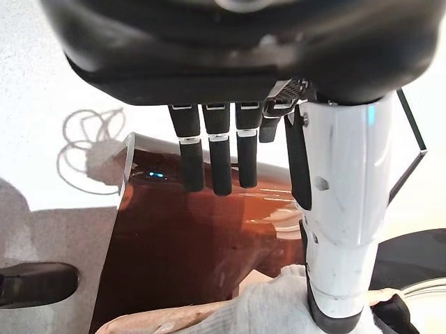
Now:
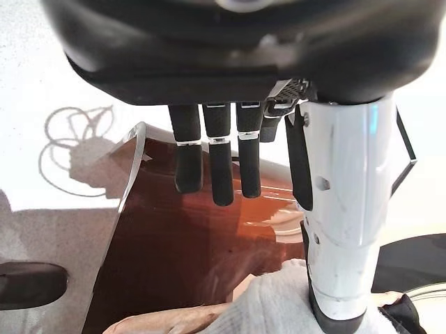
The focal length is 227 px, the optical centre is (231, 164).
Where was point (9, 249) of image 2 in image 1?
[22, 251]
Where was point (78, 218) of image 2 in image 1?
[86, 220]
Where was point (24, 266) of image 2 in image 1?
[37, 267]
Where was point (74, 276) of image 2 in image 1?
[84, 275]
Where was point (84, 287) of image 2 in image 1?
[94, 285]
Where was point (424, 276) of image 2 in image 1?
[425, 271]
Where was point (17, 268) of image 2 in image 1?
[30, 268]
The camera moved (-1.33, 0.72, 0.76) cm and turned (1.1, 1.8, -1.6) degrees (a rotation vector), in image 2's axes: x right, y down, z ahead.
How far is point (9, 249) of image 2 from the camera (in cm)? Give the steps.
In image 1: (22, 251)
Lens distortion: small
With the camera's turn undone = (22, 251) rotated by (-1.1, -1.8, 1.6) degrees = (4, 253)
Shift in x = 4 - 9 = -5 px, too small to triangulate
Depth ≈ 33.3 cm
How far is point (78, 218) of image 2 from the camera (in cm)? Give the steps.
In image 1: (86, 220)
Lens distortion: small
With the camera's turn undone = (86, 220) rotated by (-1.1, -1.8, 1.6) degrees = (73, 222)
Shift in x = 73 - 78 = -5 px, too small to triangulate
Depth ≈ 38.0 cm
